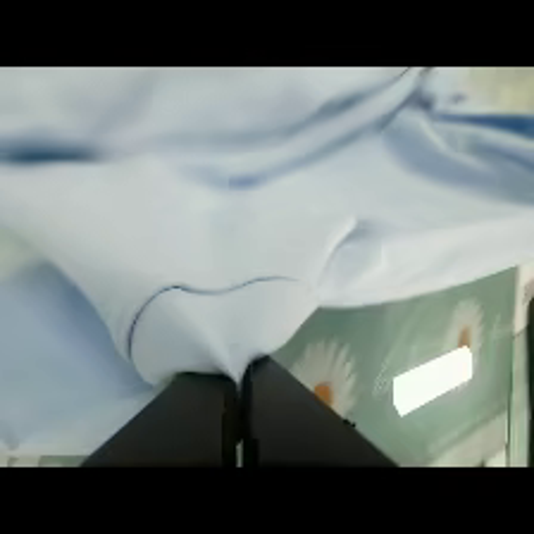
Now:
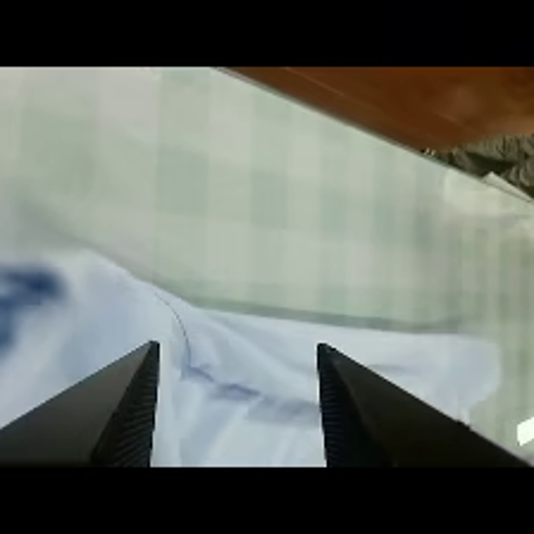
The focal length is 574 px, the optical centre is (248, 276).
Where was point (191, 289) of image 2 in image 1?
out of view
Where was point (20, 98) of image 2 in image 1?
out of view
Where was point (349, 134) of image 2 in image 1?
out of view
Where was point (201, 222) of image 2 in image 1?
out of view
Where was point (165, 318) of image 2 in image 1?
out of view
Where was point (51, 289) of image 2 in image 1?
out of view
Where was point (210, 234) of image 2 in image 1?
out of view
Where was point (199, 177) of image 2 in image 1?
out of view
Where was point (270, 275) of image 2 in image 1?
out of view
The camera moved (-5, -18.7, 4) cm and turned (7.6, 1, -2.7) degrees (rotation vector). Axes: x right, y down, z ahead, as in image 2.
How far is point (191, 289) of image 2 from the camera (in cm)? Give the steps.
In image 1: out of view, so can't triangulate
Depth ≈ 33.5 cm
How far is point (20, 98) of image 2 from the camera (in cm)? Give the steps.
In image 1: out of view, so can't triangulate
Depth ≈ 26.1 cm
